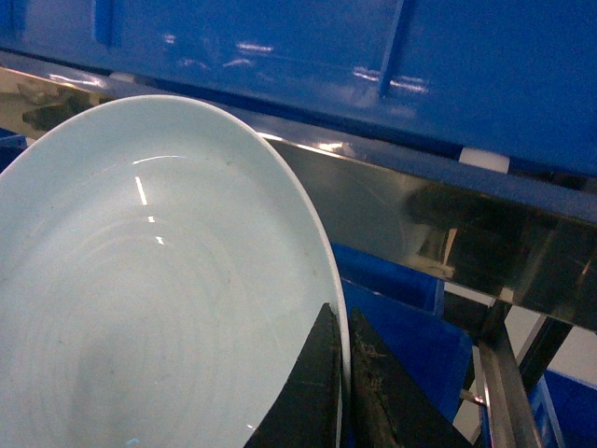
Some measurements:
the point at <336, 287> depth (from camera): 9.2 centimetres.
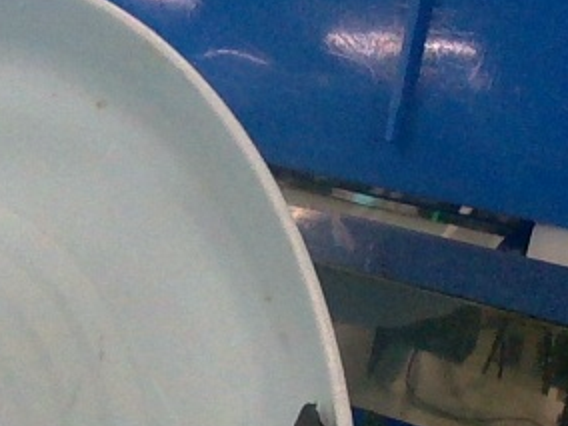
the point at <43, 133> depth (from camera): 13.0 centimetres.
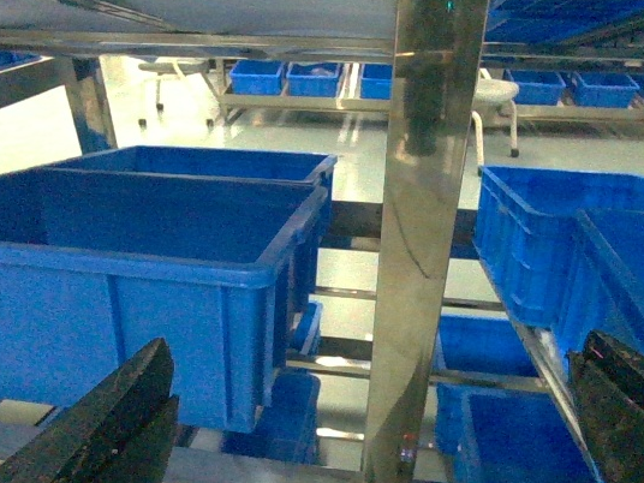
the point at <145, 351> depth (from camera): 9.3 centimetres.
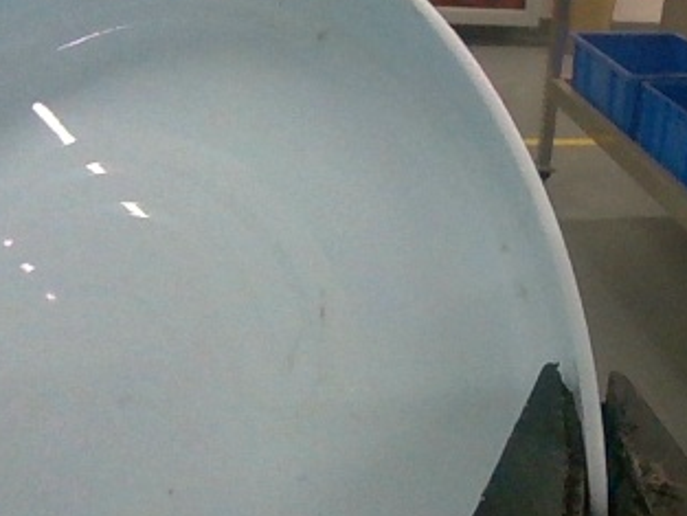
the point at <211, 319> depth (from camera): 13.4 centimetres.
